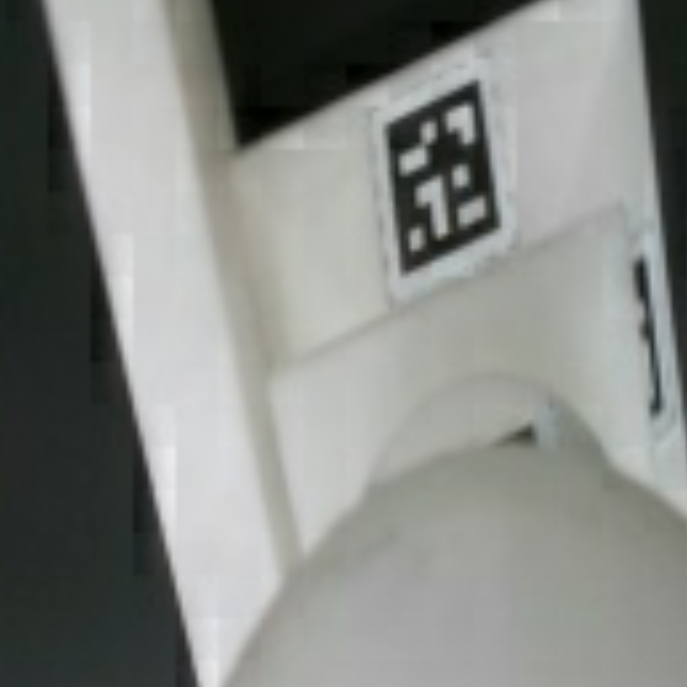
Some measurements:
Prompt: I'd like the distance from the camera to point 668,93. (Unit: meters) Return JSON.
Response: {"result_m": 0.175}

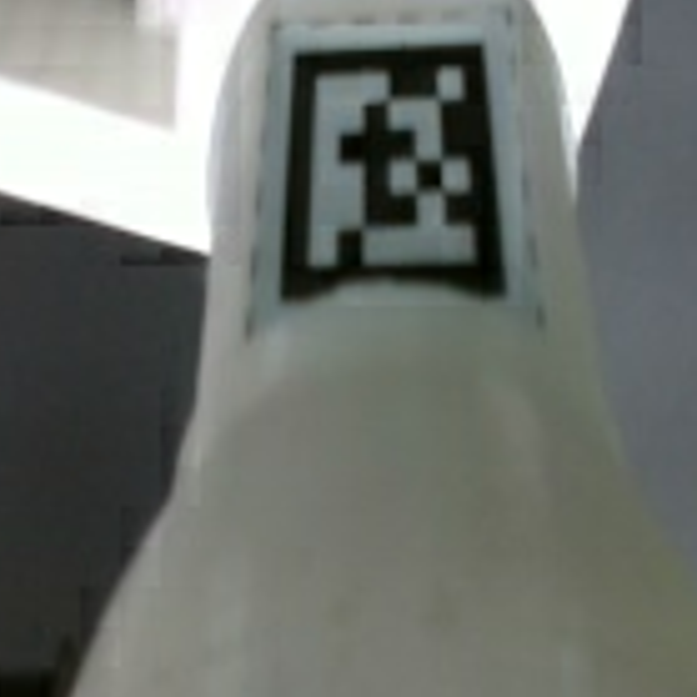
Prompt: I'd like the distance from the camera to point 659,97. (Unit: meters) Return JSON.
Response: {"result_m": 0.230}

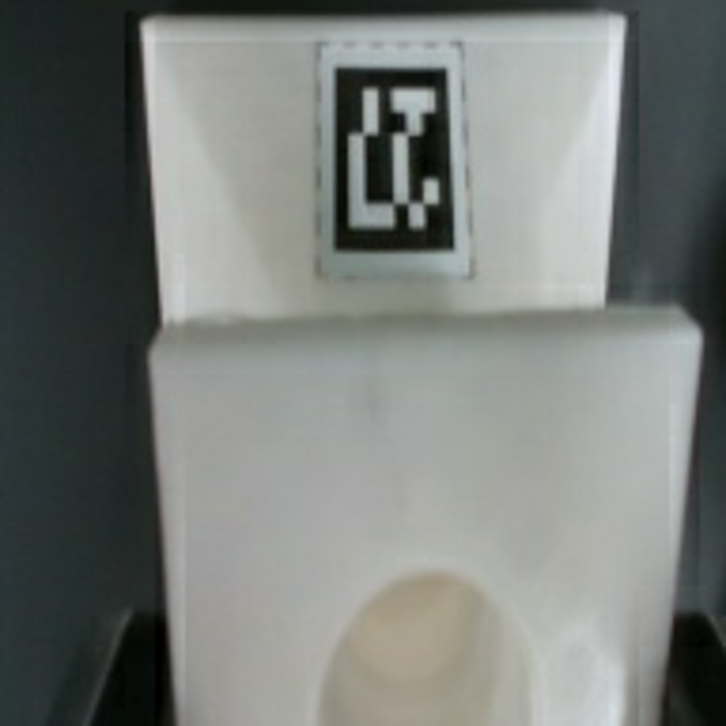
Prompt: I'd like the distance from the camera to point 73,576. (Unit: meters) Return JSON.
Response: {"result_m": 0.140}

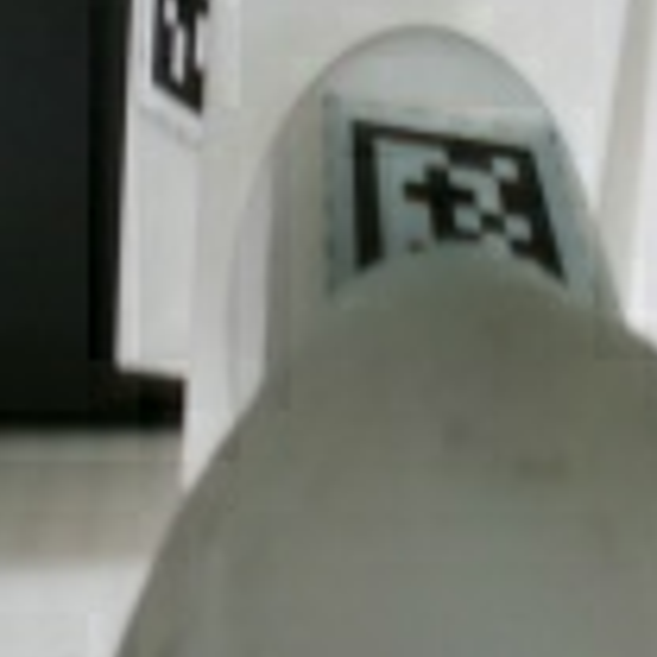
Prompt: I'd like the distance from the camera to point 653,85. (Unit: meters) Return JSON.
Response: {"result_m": 0.167}

